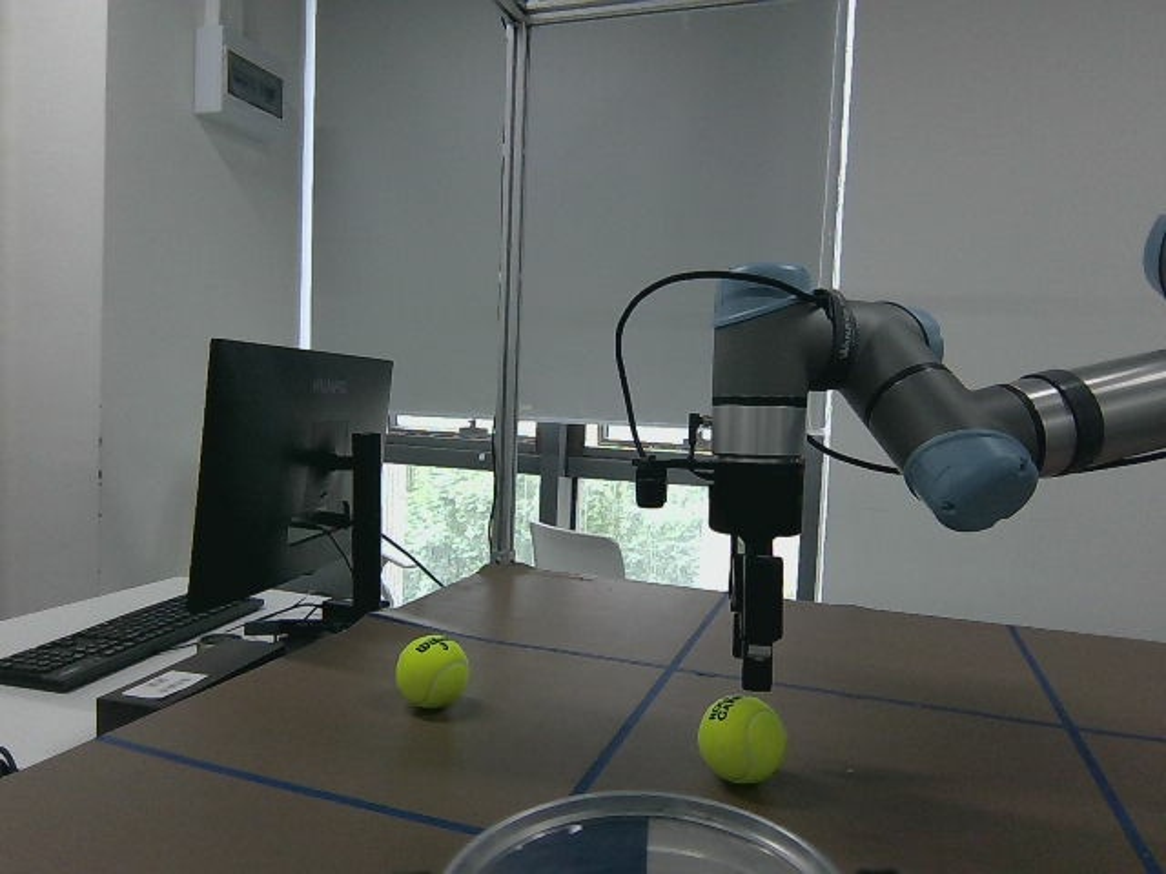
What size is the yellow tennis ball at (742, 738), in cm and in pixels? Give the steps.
Real size ≈ 6.8 cm
Opposite edges: (698, 738), (786, 738)
Apparent size = 786 - 698 = 88 px
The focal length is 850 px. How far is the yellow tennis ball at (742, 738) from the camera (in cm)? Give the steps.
Distance from the camera = focal length * real size / apparent size = 850 * 6.8 / 88 = 65.7 cm
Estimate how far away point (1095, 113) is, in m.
2.08
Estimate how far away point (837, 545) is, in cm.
232.6
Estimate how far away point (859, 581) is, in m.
2.31
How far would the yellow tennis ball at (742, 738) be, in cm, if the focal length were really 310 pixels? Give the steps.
Distance from the camera = focal length * real size / apparent size = 310 * 6.8 / 88 = 24.0 cm
